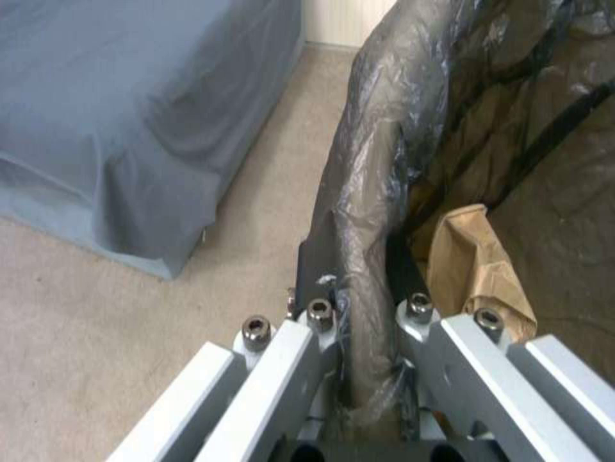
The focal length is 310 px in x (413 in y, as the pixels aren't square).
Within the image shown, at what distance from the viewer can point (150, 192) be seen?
1.482 ft

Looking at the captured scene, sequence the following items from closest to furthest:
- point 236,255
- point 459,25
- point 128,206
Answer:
point 459,25
point 128,206
point 236,255

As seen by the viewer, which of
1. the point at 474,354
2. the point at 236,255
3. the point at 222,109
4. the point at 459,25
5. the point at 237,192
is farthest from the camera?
the point at 237,192

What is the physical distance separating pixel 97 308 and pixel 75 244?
162 mm

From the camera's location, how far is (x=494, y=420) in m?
0.073

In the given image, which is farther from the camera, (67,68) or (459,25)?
(67,68)

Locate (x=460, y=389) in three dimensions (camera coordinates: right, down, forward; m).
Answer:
(0.041, 0.031, 0.085)

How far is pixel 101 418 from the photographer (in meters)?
0.511

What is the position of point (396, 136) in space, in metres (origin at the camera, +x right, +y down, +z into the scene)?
(0.035, -0.030, 0.126)

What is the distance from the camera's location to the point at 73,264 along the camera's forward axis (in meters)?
0.682

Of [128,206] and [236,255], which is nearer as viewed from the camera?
[128,206]

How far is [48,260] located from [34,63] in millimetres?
348

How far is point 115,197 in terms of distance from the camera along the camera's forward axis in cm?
43.0

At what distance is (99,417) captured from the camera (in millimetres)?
512

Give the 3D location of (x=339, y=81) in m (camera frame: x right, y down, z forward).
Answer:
(0.093, -0.349, 0.954)

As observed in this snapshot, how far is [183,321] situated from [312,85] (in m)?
0.638

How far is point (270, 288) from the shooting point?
24.11 inches

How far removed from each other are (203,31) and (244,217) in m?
0.296

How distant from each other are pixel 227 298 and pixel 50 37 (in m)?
0.467

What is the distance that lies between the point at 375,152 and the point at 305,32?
104.3cm

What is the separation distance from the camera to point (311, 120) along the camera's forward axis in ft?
2.849

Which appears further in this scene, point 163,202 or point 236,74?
point 236,74

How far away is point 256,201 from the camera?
73.1 centimetres
